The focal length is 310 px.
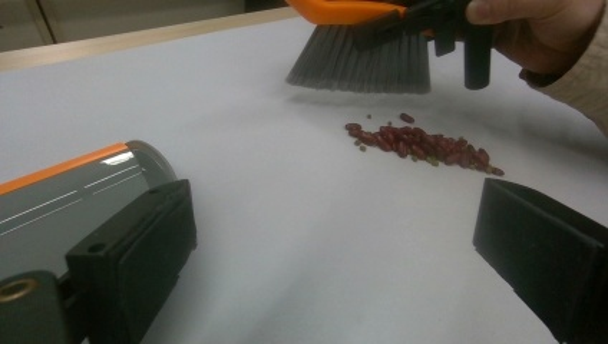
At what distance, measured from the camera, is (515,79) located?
427 mm

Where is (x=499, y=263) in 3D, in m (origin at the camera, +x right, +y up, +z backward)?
(0.051, -0.023, -0.080)

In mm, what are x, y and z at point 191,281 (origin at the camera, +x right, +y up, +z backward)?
(-59, -57, -162)

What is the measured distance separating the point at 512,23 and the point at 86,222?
35.1 cm

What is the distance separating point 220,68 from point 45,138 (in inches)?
6.89

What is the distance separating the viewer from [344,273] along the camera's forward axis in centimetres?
17.7

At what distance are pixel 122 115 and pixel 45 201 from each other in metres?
0.101

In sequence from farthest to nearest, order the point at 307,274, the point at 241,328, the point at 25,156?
1. the point at 25,156
2. the point at 307,274
3. the point at 241,328

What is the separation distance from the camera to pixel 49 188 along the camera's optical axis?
18.6cm

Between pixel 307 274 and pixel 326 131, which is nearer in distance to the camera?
pixel 307 274

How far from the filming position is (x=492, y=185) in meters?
0.082

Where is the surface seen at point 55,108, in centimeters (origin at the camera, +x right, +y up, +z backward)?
(-20.4, 5.3, -25.3)

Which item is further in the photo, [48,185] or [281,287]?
[48,185]

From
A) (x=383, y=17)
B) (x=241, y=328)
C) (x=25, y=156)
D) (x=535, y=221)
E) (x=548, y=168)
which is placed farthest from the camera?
(x=548, y=168)

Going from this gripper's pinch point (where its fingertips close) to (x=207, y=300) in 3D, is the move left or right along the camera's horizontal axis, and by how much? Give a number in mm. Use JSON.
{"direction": "left", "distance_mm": 58}

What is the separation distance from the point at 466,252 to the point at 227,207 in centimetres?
15.6

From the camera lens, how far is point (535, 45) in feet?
0.846

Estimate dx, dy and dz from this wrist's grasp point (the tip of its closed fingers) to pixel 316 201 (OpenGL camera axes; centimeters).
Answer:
(-0.1, -1.3, -10.1)

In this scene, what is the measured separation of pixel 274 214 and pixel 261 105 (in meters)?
0.133

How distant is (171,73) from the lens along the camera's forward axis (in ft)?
1.042

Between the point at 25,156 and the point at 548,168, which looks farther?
the point at 548,168

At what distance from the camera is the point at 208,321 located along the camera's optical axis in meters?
0.148

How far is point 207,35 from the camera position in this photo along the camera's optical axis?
1.322 ft

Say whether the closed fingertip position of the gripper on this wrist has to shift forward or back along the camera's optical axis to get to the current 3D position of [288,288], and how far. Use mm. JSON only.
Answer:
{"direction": "forward", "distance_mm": 52}

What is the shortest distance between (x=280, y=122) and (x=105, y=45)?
11.13 inches

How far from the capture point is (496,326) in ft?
0.539

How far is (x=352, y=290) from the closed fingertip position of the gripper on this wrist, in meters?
0.081
